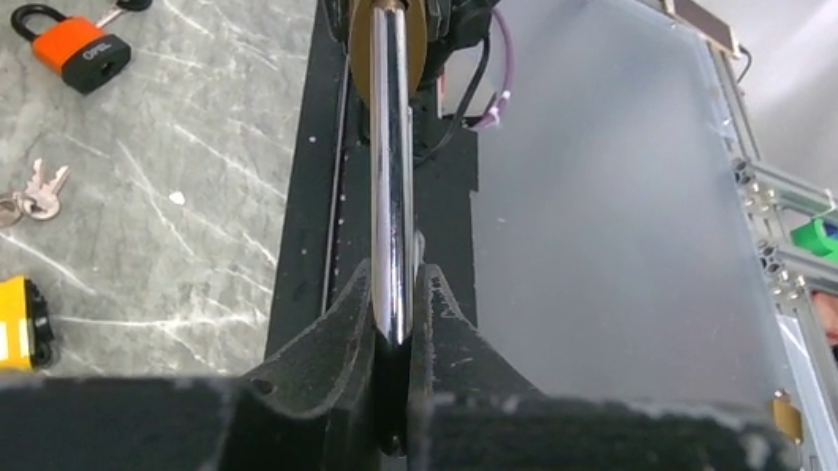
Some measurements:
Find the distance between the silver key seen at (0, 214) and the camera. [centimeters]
35.4 cm.
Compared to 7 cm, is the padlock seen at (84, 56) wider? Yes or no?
No.
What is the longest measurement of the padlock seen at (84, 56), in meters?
0.075 m.
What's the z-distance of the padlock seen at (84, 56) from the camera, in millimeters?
400 mm.
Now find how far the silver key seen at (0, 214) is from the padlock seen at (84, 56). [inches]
4.5 in.
